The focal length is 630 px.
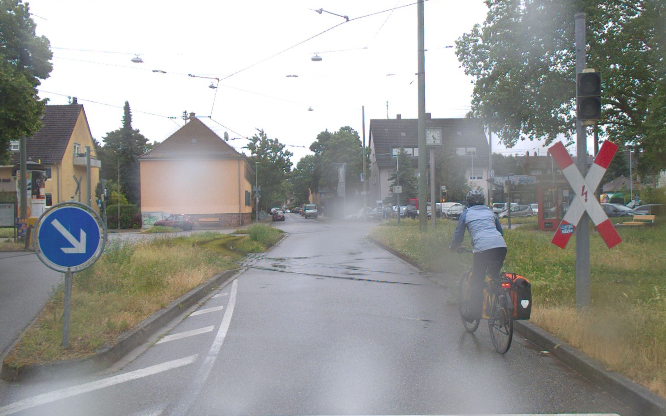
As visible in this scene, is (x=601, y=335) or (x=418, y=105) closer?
(x=601, y=335)

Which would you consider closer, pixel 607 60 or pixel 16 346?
pixel 16 346

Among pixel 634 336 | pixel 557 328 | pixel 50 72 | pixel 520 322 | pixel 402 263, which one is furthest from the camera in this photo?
pixel 50 72

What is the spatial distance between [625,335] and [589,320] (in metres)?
1.11

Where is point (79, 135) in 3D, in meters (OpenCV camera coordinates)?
(-28.65, -7.77, 72.30)

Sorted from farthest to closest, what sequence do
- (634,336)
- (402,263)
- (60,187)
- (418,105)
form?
1. (60,187)
2. (418,105)
3. (402,263)
4. (634,336)

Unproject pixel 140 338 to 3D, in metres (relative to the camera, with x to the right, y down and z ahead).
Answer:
(-1.98, 1.28, 6.57)

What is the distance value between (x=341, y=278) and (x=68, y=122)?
65.9 meters

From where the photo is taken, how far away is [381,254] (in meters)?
20.6

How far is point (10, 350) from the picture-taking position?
6.16 m

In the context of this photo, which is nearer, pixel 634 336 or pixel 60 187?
pixel 634 336

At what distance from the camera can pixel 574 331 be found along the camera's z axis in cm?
671

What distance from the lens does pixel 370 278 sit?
527 inches

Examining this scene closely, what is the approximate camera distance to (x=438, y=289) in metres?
10.9

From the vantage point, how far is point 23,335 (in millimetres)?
6372

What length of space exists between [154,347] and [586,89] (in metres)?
31.7

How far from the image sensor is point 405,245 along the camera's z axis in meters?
20.2

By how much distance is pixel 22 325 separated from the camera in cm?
623

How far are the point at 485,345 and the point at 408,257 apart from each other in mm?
11076

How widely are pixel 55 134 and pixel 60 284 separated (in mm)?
66763

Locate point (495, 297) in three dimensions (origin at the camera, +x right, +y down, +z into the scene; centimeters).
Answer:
(174, 91, 673)

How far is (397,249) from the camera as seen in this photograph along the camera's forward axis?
2082 cm

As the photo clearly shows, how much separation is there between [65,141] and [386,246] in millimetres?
54809
